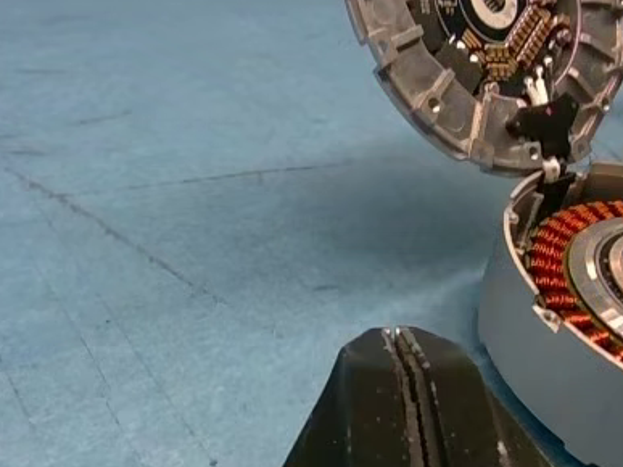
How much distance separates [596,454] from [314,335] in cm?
6.7

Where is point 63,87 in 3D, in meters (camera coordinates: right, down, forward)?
(-0.089, -0.052, 0.238)

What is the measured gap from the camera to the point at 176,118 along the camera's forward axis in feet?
0.76

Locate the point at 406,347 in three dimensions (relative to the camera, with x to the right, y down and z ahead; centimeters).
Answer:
(1.3, 1.6, 8.8)

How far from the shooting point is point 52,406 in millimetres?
128

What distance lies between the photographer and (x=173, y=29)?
0.29m

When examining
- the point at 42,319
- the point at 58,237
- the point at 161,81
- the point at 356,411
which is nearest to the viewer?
the point at 356,411

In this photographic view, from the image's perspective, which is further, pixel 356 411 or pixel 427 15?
pixel 427 15

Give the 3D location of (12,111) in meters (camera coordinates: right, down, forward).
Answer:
(-0.099, -0.040, 0.220)

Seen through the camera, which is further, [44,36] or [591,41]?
[44,36]

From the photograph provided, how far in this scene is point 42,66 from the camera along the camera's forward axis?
0.25 m

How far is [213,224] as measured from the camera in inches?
7.23

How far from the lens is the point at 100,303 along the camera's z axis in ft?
0.50

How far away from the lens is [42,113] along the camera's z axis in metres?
0.22

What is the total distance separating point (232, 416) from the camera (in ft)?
0.43

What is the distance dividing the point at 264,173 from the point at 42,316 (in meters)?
0.09

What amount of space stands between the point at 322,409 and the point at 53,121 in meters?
0.17

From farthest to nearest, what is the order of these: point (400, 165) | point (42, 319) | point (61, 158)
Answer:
point (400, 165)
point (61, 158)
point (42, 319)

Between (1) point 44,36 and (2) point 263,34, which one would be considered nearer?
(1) point 44,36

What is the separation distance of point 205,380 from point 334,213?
0.248 ft

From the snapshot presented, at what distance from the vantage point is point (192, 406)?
13.2cm

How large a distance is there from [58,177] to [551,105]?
14.1 cm

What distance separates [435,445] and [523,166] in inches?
4.39
